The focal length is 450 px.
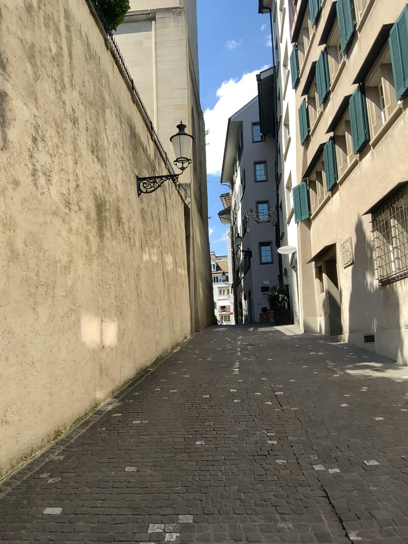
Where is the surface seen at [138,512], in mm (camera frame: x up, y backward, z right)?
(-1607, -3020, -444)

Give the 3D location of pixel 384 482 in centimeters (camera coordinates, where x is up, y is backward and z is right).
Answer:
(-157, -336, 133)

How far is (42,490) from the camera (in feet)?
11.0

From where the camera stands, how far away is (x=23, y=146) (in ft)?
14.0

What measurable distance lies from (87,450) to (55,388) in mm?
715

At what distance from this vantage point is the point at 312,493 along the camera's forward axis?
328 centimetres

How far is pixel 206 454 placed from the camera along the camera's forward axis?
4074mm

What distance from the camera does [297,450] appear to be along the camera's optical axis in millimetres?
4121

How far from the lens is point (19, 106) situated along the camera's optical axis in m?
4.24

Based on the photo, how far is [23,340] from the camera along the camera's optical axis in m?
4.02

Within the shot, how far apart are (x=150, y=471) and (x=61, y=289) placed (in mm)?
2166

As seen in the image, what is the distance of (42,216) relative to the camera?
15.1 feet

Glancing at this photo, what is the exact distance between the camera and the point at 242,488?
3.38m

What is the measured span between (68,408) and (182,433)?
1252mm

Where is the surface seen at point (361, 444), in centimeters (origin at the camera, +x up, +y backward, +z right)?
(-159, -417, 144)
